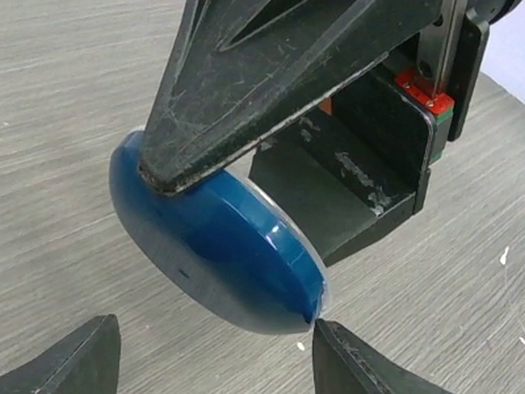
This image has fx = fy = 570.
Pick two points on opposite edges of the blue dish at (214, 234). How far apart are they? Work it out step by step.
True size ≈ 6.6 cm
Edges: (115, 151), (314, 319)
Apparent size = sqrt((314 - 115)^2 + (319 - 151)^2) = 260 px
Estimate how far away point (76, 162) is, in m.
0.395
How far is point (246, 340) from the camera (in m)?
0.343
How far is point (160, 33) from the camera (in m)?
0.535
